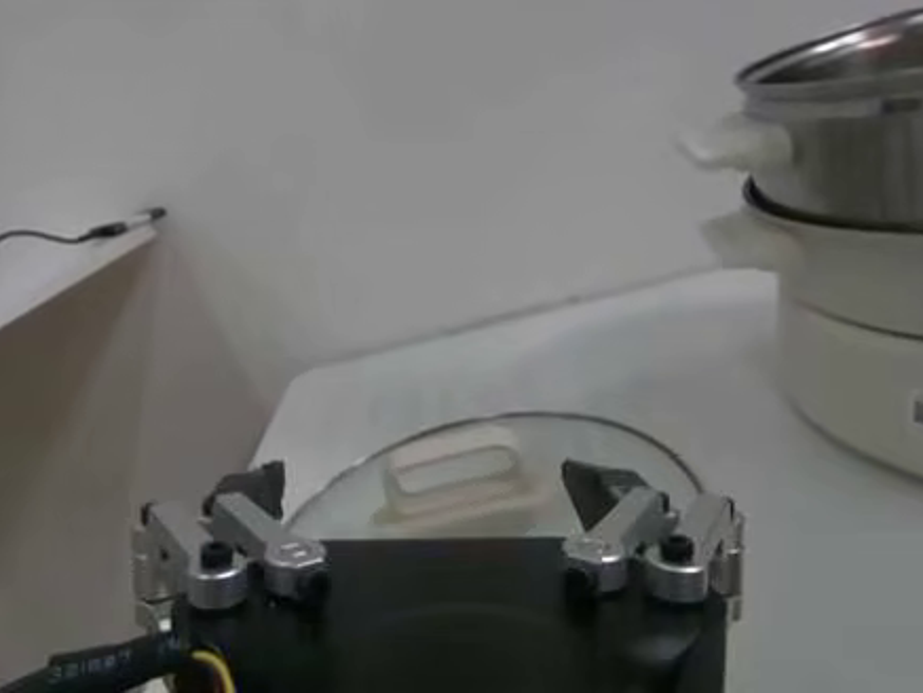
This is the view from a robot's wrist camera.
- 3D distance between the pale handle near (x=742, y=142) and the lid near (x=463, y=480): 0.249 metres
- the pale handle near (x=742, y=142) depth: 0.377 metres
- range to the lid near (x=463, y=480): 0.423 metres
